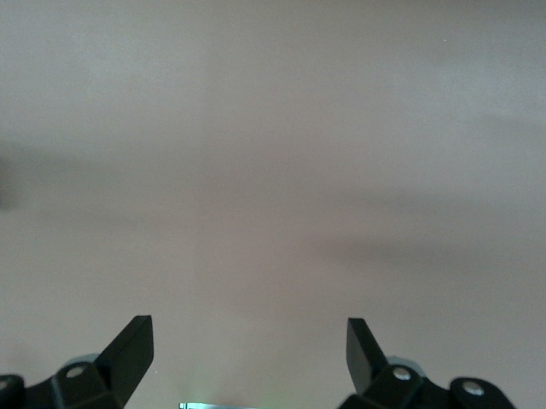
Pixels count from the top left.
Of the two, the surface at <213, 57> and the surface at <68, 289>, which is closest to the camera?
surface at <213, 57>

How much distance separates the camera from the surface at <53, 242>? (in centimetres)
58.1

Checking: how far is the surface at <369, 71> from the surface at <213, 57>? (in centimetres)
23.9

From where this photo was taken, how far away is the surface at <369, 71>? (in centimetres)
50.4

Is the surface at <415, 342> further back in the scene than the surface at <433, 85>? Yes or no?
Yes.

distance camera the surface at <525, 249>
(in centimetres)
58.6

